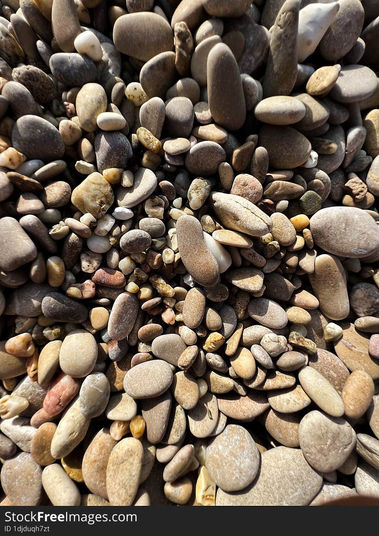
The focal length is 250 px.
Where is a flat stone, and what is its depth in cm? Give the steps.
Pixel: (278, 482)
Endpoints: (215, 503), (313, 470)
Size in the image = √((313 − 215)² + (503 − 470)²) = 103 px
True size ≈ 6.4 cm
Depth = focal length × true size / size in the image = 250 × 6.4 / 103 = 15.5 cm
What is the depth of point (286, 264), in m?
0.177
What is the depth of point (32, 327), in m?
0.165
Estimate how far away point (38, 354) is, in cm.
16.6
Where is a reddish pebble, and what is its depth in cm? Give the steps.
Pixel: (60, 393)
Endpoints: (46, 412), (72, 377)
Size in the image = √((72 − 46)² + (412 − 377)²) = 44 px
True size ≈ 2.8 cm
Depth = focal length × true size / size in the image = 250 × 2.8 / 44 = 15.9 cm
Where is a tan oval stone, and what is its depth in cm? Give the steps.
Pixel: (124, 471)
Endpoints: (118, 505), (130, 437)
Size in the image = √((130 − 118)² + (505 − 437)²) = 69 px
True size ≈ 4.1 cm
Depth = focal length × true size / size in the image = 250 × 4.1 / 69 = 14.9 cm
